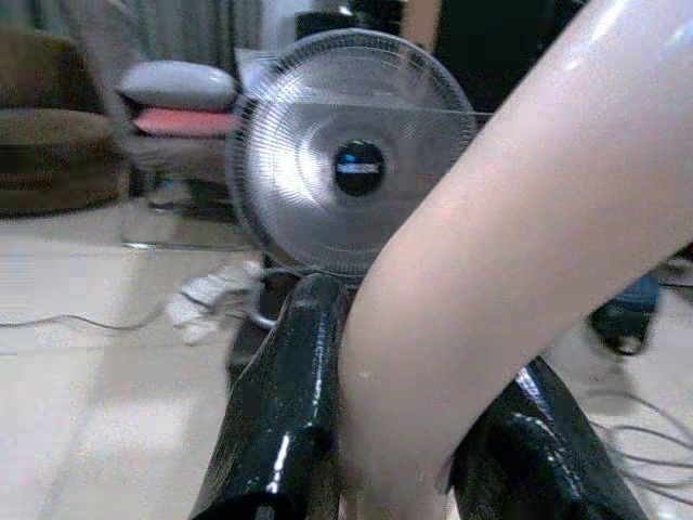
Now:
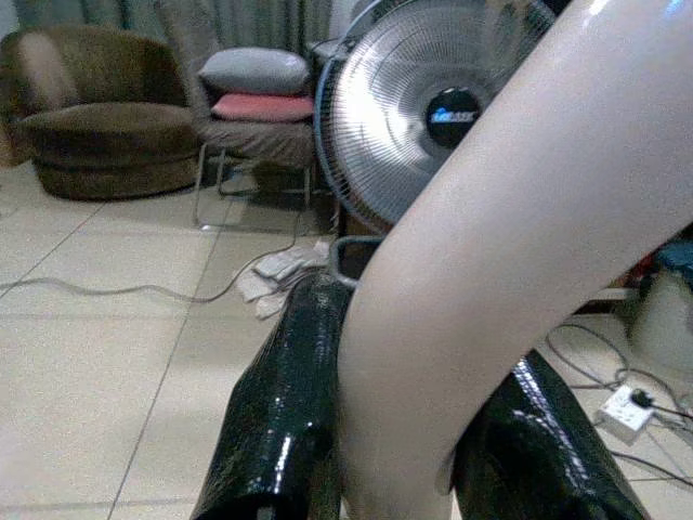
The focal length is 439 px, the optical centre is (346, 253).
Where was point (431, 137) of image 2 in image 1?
[337, 183]
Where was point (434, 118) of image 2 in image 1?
[340, 166]
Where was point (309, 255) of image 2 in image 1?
[239, 277]
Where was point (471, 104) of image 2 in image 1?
[376, 157]
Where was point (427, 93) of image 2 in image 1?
[335, 141]
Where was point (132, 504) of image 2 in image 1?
out of view
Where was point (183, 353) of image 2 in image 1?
[107, 387]
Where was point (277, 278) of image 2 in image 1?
[207, 303]
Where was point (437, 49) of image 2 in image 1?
[345, 100]
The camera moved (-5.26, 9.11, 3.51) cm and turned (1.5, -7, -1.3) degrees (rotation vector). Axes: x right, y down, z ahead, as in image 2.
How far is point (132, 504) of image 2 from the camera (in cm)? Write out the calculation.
Same point in image 1: out of view, so can't triangulate
Estimated depth ≈ 71.9 cm
